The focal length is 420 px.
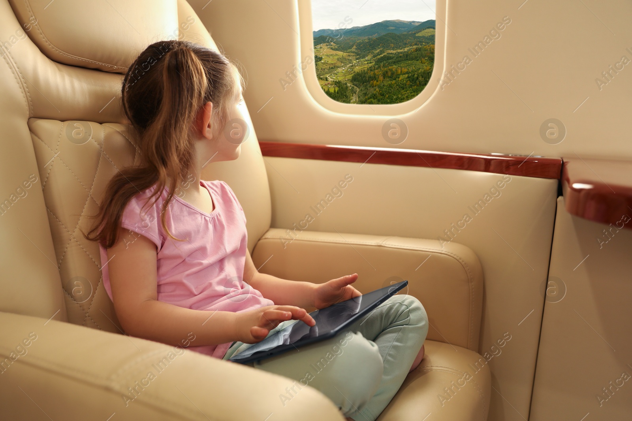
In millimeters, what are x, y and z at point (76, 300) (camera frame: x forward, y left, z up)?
(774, 442, -166)

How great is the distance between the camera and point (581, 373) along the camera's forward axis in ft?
3.41

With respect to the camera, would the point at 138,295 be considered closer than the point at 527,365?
Yes

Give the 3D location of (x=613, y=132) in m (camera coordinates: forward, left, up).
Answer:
(1.25, -0.88, 0.23)

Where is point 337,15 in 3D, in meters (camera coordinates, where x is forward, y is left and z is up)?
(1.57, -0.08, 0.73)

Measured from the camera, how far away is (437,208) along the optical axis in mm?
1168

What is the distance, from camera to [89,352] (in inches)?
20.3

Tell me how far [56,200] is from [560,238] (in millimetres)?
1113

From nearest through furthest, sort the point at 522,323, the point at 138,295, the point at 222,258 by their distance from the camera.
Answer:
1. the point at 138,295
2. the point at 222,258
3. the point at 522,323

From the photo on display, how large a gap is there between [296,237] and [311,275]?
0.12m

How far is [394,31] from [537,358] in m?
1.19

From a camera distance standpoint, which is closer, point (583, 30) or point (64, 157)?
point (64, 157)

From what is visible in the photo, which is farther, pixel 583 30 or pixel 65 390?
pixel 583 30

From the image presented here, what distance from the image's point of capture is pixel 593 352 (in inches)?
40.1

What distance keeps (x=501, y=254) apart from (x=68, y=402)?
100 cm

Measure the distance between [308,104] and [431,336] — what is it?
91cm

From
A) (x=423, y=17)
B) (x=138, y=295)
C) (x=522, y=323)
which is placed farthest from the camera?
(x=423, y=17)

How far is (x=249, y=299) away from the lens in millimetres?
902

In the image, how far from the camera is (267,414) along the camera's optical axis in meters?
0.41

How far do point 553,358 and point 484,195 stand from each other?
446 mm

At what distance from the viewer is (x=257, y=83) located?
1.60 metres

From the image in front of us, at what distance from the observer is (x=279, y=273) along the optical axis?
118 centimetres

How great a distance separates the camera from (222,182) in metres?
1.10
